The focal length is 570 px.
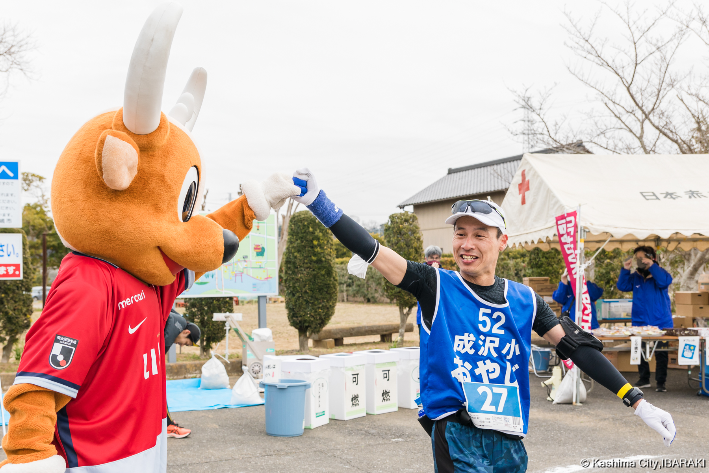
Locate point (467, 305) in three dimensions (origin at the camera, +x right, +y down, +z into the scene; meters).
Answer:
(0.51, 0.31, 2.59)

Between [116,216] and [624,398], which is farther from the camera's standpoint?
[624,398]

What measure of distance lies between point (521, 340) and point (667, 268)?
15.0 metres

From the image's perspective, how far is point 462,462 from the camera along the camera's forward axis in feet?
7.89

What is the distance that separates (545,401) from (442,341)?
5.91m

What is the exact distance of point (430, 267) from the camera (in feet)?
8.66

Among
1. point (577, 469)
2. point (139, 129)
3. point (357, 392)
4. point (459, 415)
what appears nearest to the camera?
point (139, 129)

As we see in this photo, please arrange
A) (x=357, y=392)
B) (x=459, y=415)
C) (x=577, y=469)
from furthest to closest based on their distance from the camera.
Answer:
(x=357, y=392) > (x=577, y=469) > (x=459, y=415)

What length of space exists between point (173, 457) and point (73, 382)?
378cm

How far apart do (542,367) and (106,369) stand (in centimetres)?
910

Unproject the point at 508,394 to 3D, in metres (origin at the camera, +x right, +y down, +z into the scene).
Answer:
(0.68, 0.69, 2.50)

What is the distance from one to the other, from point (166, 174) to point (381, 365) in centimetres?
517

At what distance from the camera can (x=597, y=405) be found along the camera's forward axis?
24.4 ft

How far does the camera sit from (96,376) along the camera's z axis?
205 cm

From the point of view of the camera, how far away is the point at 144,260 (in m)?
2.19

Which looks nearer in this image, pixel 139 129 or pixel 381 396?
pixel 139 129

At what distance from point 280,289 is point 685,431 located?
81.3ft

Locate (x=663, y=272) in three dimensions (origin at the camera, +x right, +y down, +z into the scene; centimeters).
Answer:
(452, 52, 834)

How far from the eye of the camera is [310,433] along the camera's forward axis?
6.11 m

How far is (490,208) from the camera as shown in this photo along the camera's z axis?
2.72 m

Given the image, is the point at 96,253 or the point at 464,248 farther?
the point at 464,248

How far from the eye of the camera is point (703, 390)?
8023mm

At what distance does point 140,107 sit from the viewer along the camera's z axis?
1994mm
